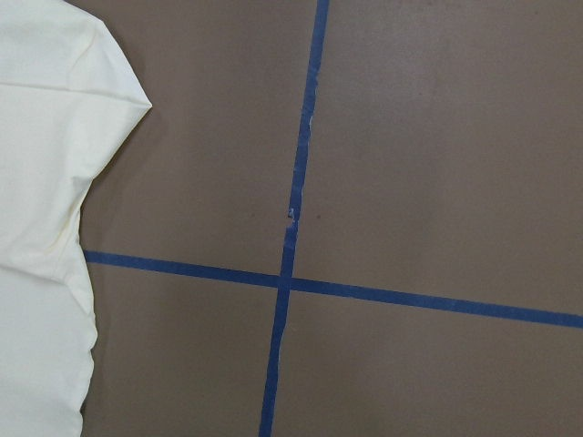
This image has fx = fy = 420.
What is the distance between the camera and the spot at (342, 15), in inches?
13.9in
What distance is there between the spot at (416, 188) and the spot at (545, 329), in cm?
14.7cm
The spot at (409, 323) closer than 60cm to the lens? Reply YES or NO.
YES
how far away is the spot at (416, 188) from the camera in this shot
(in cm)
34.1cm
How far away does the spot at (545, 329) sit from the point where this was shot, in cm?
32.8cm
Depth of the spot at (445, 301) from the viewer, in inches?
13.2in
